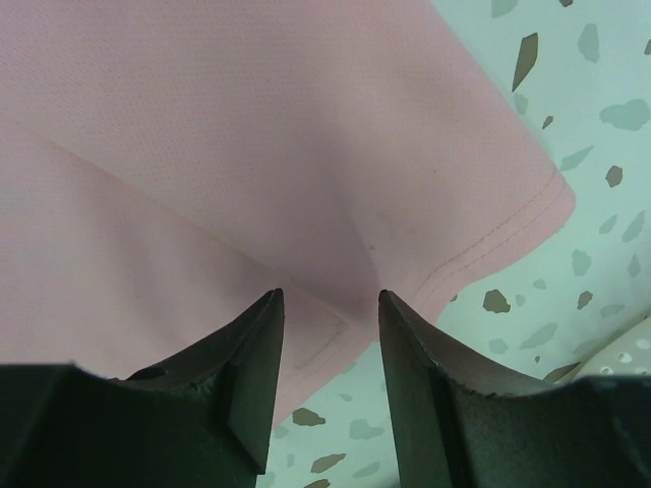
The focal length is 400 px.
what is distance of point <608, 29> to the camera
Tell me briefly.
Close to 13.9 cm.
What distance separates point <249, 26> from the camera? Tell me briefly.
The camera is 11.4 cm from point <249, 26>.
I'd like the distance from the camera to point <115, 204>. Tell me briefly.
Roughly 13.0 cm from the viewpoint.
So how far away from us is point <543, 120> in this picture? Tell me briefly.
Close to 15.0 cm.
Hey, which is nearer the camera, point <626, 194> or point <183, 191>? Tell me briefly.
Point <183, 191> is closer.
